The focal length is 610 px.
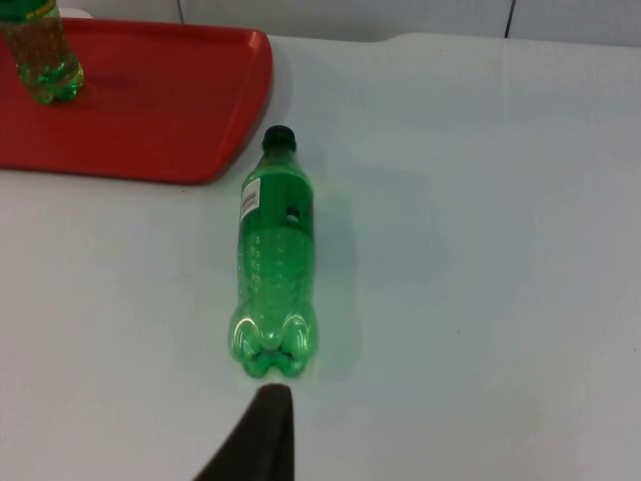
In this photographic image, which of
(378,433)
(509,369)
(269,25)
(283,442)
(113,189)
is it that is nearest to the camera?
(283,442)

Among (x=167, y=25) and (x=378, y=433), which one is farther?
(x=167, y=25)

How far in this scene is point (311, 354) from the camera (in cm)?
42.8

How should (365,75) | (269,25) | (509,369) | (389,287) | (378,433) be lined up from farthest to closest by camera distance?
(269,25)
(365,75)
(389,287)
(509,369)
(378,433)

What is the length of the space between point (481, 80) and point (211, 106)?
292 millimetres

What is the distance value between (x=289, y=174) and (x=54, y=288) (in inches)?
8.28

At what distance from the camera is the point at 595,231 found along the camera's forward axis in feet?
1.719

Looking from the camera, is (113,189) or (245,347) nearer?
(245,347)

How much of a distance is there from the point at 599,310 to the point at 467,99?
0.908 feet

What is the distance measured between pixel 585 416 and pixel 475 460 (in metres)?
0.085

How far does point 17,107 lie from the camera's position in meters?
0.643

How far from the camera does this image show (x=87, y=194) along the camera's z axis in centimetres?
56.4

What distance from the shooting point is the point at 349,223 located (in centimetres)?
53.6

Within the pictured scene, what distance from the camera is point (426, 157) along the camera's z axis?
590 mm

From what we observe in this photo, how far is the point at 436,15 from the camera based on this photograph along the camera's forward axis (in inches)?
28.11

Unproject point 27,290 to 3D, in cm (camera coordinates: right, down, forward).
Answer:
(-23.4, 2.6, 49.4)

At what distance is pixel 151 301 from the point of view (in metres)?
0.485

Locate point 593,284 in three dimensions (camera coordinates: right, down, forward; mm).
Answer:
(218, 21, 489)

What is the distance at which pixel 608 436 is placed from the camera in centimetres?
40.8

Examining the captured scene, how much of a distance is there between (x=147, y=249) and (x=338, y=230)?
0.535 feet

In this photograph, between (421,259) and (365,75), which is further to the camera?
(365,75)

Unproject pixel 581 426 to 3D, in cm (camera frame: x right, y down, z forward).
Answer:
(17.5, 11.3, 41.3)

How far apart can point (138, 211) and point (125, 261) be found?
5.7cm
